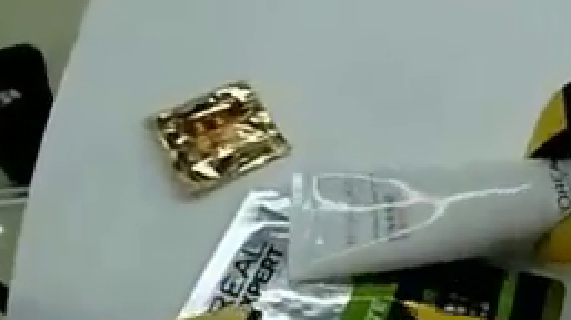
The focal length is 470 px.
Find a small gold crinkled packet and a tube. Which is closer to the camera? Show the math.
Small gold crinkled packet: pixel (221, 134), depth ≈ 25.1 cm
Tube: pixel (358, 221), depth ≈ 19.8 cm
Comparison: 19.8 < 25.1
Closer: tube
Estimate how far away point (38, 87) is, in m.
1.042
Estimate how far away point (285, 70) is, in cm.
29.2
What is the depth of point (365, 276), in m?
0.195
